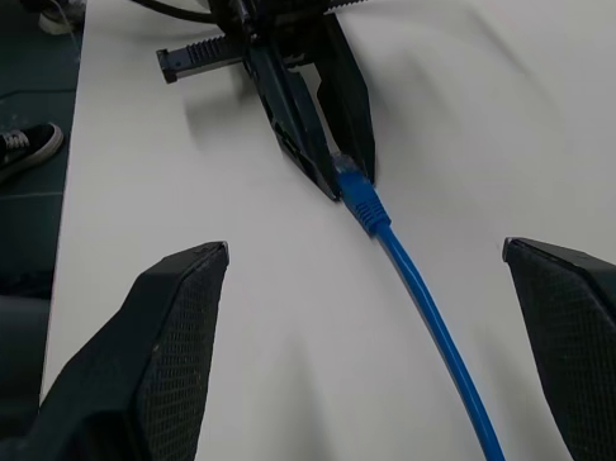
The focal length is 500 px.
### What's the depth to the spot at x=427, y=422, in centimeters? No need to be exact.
roughly 16 centimeters

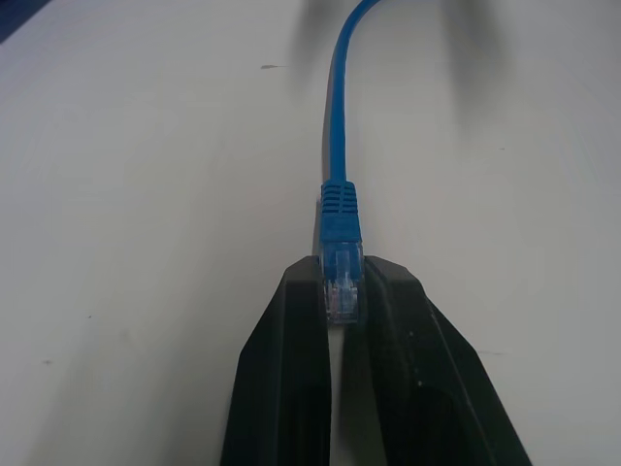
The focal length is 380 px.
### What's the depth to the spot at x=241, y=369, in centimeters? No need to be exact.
roughly 6 centimeters

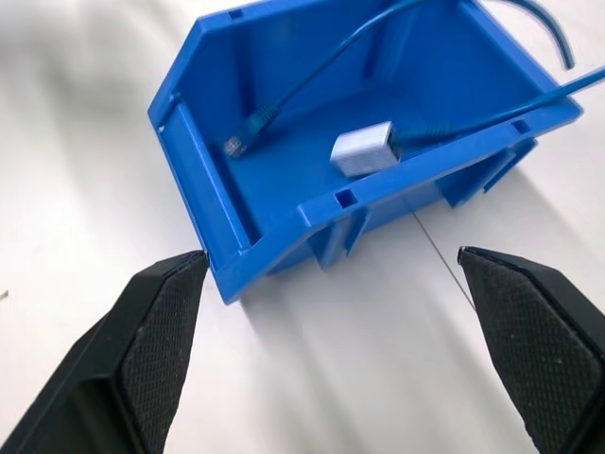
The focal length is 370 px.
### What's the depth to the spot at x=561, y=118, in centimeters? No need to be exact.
roughly 17 centimeters

